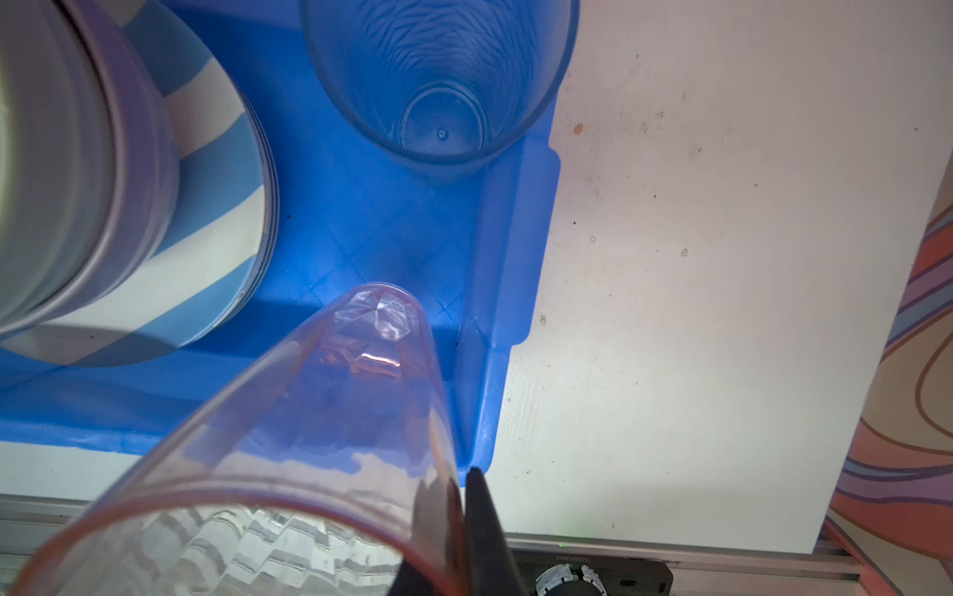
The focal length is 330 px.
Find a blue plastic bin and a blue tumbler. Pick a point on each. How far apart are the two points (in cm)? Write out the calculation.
Blue plastic bin: at (451, 241), depth ≈ 24.9 cm
Blue tumbler: at (435, 110), depth ≈ 23.2 cm
Gap in the image plane ≈ 8.3 cm
Depth gap = 24.9 - 23.2 = 1.7 cm
Distance = √(gap in the image plane² + depth gap²) = √(8.3² + 1.7²) = 8.5 cm
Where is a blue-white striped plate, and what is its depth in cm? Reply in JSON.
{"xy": [200, 278], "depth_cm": 20.1}
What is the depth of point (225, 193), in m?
0.194
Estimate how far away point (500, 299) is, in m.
0.165
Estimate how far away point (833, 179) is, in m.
0.267
